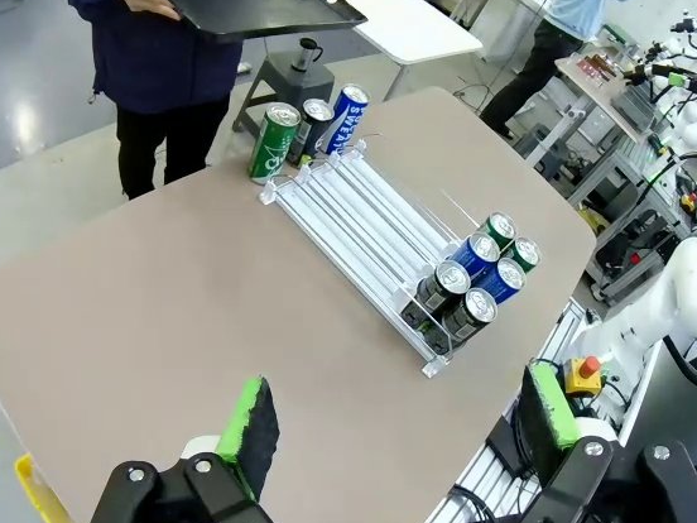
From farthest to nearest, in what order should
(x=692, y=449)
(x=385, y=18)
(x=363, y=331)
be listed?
(x=385, y=18)
(x=692, y=449)
(x=363, y=331)

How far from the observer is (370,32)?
122.8 centimetres

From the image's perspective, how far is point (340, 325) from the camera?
0.633 meters

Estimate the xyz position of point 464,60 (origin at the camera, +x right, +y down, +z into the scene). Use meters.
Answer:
(1.044, -1.831, 3.791)

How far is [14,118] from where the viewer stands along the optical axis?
1.625m

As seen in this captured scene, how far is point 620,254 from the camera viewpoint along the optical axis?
2.454 metres

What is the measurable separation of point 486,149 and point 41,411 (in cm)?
104.2

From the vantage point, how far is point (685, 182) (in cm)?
221.7

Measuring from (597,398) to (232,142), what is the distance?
180.3 cm

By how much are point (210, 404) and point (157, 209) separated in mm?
291

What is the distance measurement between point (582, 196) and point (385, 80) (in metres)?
1.501

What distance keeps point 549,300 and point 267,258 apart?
21.92 inches

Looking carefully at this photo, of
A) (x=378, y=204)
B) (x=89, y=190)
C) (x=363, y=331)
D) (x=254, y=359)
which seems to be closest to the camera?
(x=254, y=359)

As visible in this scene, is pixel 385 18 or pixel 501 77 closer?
pixel 385 18

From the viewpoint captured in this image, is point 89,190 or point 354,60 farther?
point 354,60

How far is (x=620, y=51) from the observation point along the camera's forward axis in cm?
249.2

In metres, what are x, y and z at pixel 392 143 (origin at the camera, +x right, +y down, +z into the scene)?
(0.089, -0.242, 0.915)

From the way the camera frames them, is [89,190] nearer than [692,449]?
No

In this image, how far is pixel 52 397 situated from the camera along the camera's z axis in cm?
43.0

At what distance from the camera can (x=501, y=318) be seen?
762mm

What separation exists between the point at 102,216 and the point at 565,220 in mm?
985

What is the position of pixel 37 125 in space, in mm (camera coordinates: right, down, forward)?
(-1408, -600, 1659)

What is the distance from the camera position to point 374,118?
0.946m
